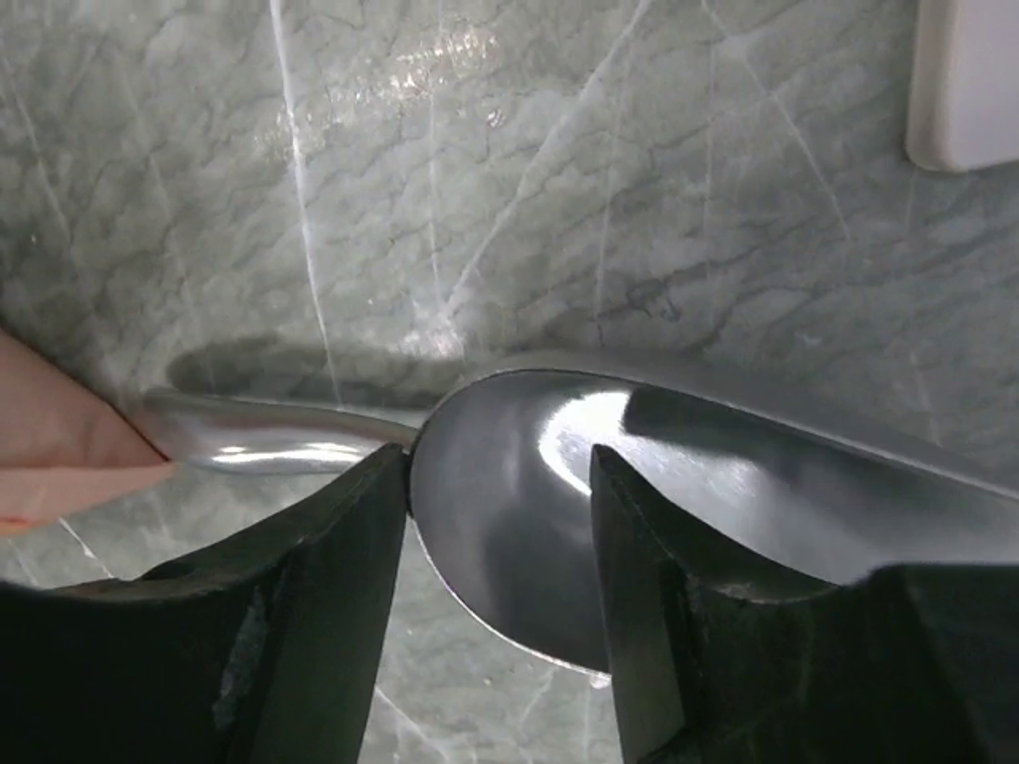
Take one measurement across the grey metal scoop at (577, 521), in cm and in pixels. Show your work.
Physical size ≈ 7.7 cm
Edge pixels: (577, 354), (577, 667)
Size in pixels = 667 − 354 = 313 px
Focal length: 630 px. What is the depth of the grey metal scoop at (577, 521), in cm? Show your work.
Depth = focal length × physical size / size in pixels = 630 × 7.7 / 313 = 15.5 cm
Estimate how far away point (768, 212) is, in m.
0.136
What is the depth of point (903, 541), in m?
0.152
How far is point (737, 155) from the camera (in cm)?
13.2
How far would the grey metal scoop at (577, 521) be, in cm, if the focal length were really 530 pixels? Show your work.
Depth = focal length × physical size / size in pixels = 530 × 7.7 / 313 = 13.0 cm
